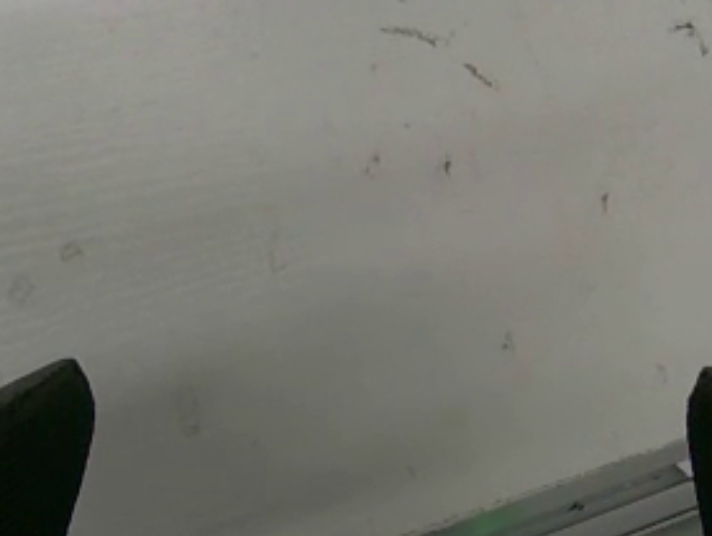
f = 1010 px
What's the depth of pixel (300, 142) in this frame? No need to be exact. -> 26 centimetres
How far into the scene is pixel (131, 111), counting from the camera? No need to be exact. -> 25 centimetres
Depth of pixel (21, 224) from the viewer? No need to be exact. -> 25 centimetres
